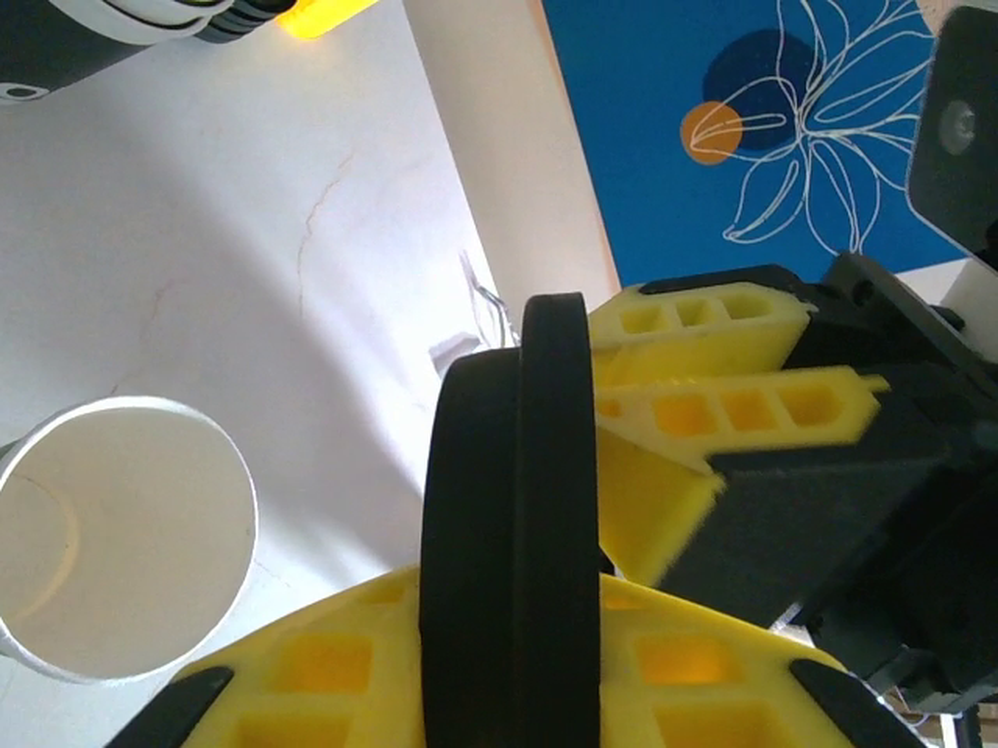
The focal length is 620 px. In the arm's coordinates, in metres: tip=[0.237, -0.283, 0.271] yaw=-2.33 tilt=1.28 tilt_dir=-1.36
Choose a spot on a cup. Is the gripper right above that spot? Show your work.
Cup: at (130, 499)
Going straight down, the gripper lands: left of the image
Gap right in the image: about 0.043 m
Gap up in the image: about 0.051 m
Image right, in the arm's axes = (cos(yaw), sin(yaw)) = (cos(-2.33), sin(-2.33)) = (-0.688, -0.725)
Image up, in the arm's axes = (-sin(yaw), cos(yaw)) = (0.725, -0.688)
Move = gap right * image right + gap up * image up = 0.043 * (-0.688, -0.725) + 0.051 * (0.725, -0.688) = (0.007, -0.066) m
Goal = tip + move = (0.237, -0.283) + (0.007, -0.066) = (0.244, -0.349) m
Distance to move = sqrt(0.007^2 + (-0.066)^2) = 0.066 m
Lined up (within 0.02 m)? 0.066 >= 0.02, so no
